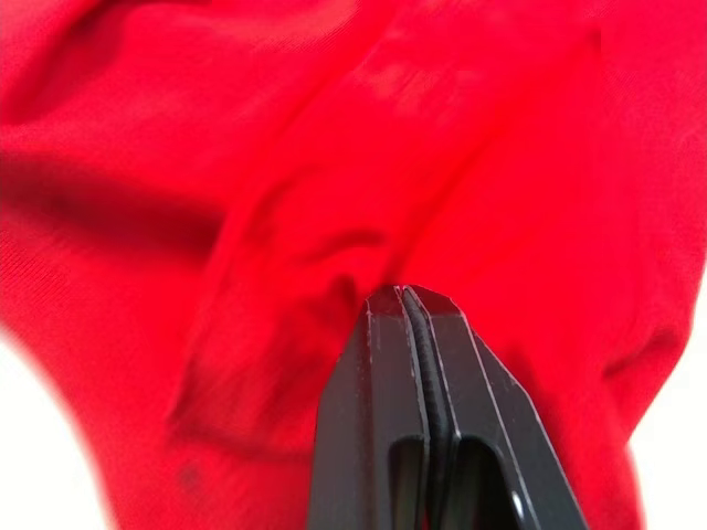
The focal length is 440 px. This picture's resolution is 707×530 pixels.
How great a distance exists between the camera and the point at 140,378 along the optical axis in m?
0.09

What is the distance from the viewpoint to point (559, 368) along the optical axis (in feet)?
0.31

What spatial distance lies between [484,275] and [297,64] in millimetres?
65

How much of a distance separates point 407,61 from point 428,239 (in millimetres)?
44

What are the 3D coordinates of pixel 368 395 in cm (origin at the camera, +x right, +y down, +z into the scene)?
(0.2, 1.9, 6.1)

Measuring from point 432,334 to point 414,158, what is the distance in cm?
4.7

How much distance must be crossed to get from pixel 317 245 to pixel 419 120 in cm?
3.8

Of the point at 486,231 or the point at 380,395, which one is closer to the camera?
the point at 380,395

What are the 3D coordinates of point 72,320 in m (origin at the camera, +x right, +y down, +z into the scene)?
(-0.061, 0.012, 0.093)

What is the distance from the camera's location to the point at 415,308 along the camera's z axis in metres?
0.08

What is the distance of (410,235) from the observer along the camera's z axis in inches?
3.91

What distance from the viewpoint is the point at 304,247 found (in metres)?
0.09

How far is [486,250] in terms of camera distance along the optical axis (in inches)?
4.03

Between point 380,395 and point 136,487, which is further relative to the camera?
point 136,487

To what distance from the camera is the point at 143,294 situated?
0.09 meters

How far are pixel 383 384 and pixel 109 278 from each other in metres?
0.07

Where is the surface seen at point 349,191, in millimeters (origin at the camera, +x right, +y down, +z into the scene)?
(-1, -16, 98)

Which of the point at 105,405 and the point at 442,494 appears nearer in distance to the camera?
the point at 442,494

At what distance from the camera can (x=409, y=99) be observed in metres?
0.10

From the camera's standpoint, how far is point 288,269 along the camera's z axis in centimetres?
9.2

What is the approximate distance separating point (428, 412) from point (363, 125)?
66mm
